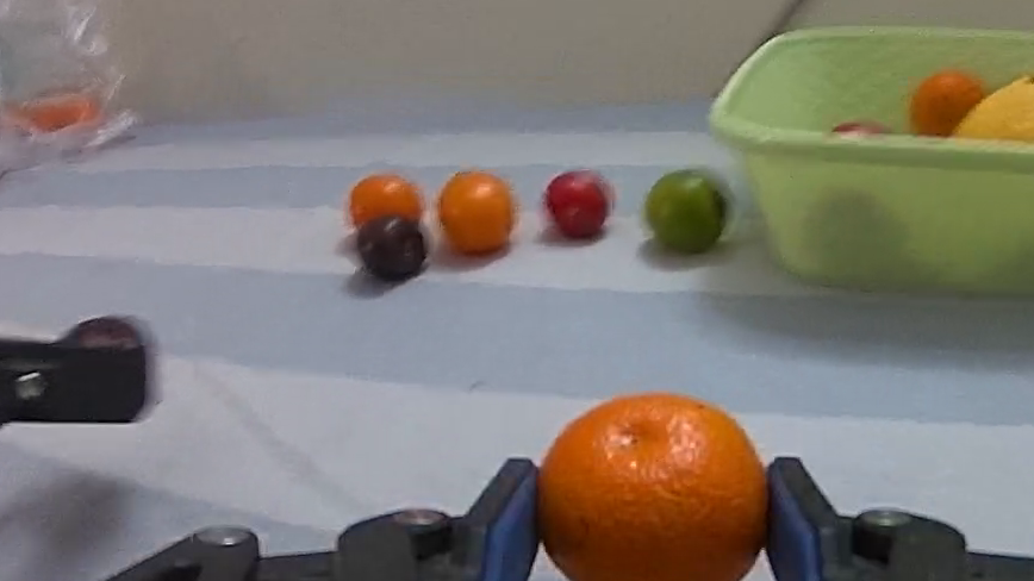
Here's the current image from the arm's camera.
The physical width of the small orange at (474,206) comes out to 2.9 centimeters.
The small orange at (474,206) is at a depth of 31.9 centimeters.
